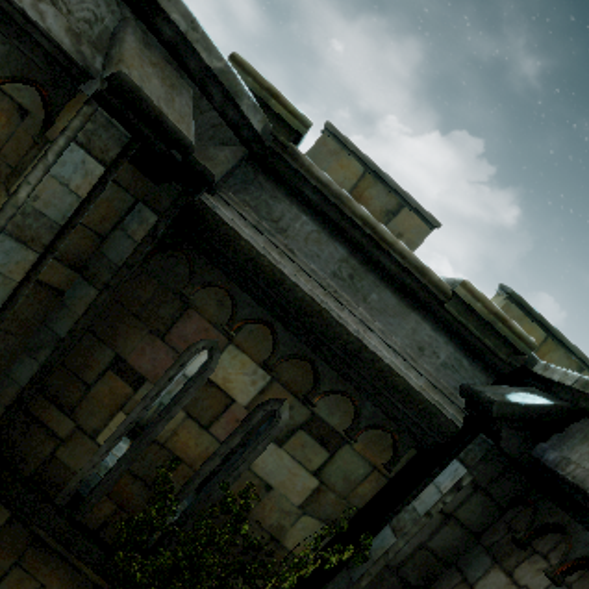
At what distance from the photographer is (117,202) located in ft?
17.6

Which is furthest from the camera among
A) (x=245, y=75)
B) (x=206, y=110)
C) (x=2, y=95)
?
(x=245, y=75)

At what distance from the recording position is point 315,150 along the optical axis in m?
9.66

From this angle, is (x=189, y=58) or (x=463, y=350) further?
(x=463, y=350)

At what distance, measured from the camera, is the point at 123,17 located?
14.2 ft

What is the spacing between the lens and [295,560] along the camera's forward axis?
5990 mm

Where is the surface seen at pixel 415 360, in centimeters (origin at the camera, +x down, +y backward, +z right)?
(70, -624, 118)

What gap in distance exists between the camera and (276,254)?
5954 millimetres

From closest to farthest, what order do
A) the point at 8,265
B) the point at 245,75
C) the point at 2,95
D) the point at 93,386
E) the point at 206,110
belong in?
the point at 2,95, the point at 8,265, the point at 206,110, the point at 245,75, the point at 93,386

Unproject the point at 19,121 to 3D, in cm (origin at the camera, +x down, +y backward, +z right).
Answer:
(-132, -443, -213)

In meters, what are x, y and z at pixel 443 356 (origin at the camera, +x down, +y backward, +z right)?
(0.66, -6.30, 1.46)

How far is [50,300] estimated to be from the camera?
5447 millimetres

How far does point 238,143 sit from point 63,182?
1.78 metres

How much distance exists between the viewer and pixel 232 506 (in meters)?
6.02

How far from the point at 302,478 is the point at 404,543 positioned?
4.32ft

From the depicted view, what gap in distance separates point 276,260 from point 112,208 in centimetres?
164

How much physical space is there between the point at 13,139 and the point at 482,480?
4892mm

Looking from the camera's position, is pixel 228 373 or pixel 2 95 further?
pixel 228 373

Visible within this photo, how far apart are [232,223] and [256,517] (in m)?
3.18

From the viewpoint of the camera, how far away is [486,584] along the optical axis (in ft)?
16.4

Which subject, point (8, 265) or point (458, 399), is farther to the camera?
point (458, 399)

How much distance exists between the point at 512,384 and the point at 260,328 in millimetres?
2646

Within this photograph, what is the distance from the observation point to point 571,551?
460 centimetres
